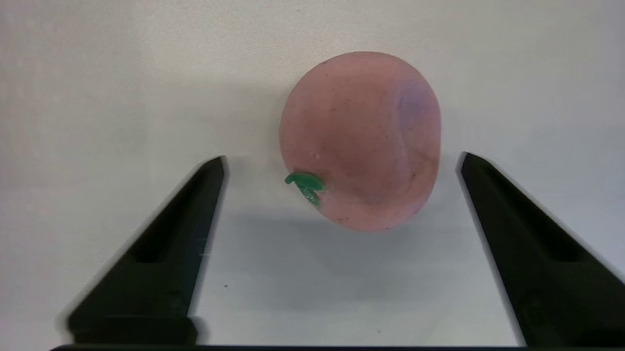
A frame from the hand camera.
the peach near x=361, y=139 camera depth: 11.0cm.
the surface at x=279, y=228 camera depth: 16.3cm.
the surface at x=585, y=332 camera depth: 6.5cm.
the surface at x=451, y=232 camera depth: 17.6cm.
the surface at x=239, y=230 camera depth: 16.1cm.
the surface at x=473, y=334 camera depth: 19.2cm.
